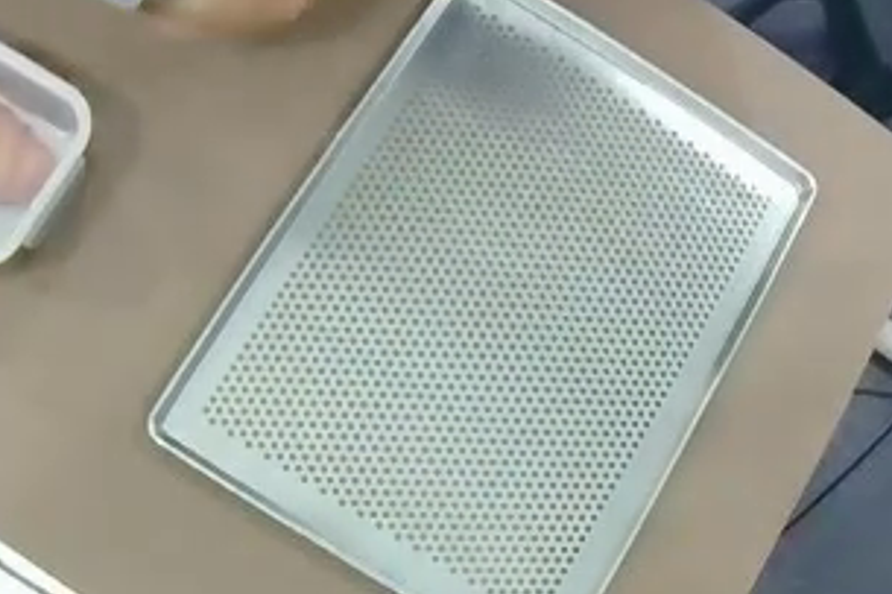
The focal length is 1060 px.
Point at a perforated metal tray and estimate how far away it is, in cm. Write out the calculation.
Position in the image: (460, 364)
Endpoints: (301, 189), (688, 431)
Apparent size = √((688 − 301)² + (431 − 189)²) = 456 px
Real size ≈ 30.6 cm
Depth = focal length × real size ÷ apparent size = 1060 × 30.6 ÷ 456 = 71.1 cm
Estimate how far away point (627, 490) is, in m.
0.693
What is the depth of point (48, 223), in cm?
65.9
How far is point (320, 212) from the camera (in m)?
0.690
